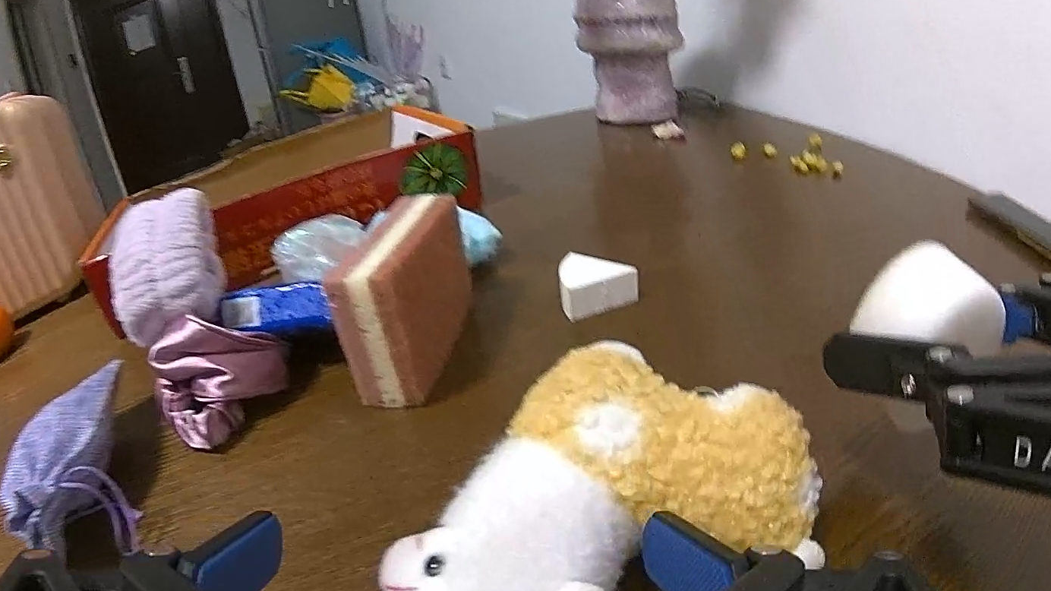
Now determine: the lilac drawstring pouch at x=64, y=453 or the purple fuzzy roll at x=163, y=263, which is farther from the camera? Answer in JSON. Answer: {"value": "purple fuzzy roll"}
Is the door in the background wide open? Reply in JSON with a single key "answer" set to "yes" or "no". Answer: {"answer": "no"}
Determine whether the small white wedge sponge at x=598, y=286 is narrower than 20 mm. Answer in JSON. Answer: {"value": false}
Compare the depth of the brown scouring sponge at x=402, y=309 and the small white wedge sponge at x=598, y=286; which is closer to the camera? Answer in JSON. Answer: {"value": "brown scouring sponge"}
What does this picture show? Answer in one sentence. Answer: It shows a brown tabletop with a plush animal, a red box, a layered sponge-like block, a small white wedge, a pouch and other soft items, with black gripper parts at the edges and a dark door in the background.
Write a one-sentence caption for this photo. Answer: A yellow and white plush toy lies among small household items on a brown table.
